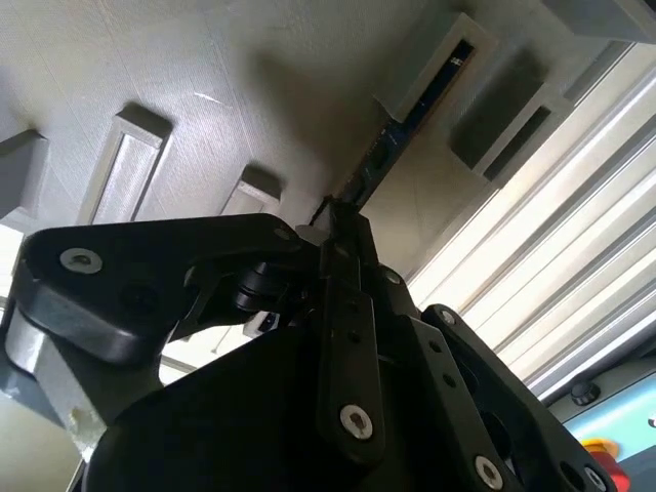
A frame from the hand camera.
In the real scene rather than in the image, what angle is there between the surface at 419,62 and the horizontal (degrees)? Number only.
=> 90
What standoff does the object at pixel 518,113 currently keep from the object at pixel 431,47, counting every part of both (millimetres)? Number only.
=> 20
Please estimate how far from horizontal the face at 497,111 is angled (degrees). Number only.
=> 87
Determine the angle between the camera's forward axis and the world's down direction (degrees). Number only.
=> 33
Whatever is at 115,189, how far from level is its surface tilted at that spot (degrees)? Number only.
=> 13
